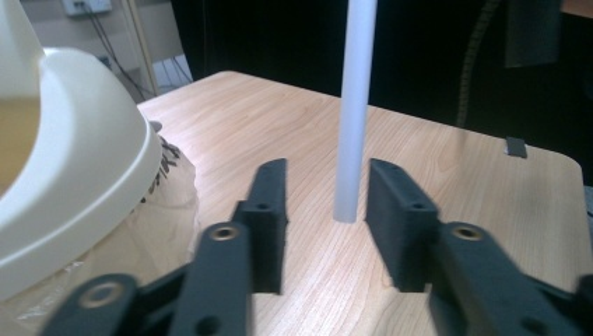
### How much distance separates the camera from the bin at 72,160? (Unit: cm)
10.7 cm.

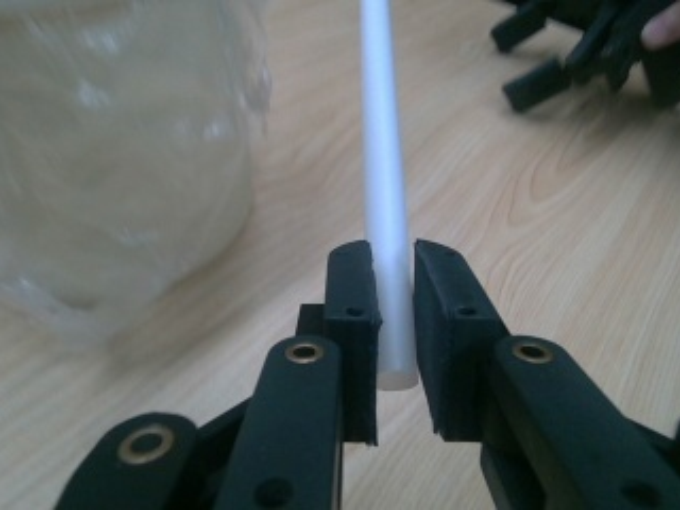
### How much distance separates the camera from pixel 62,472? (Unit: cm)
15.5 cm.

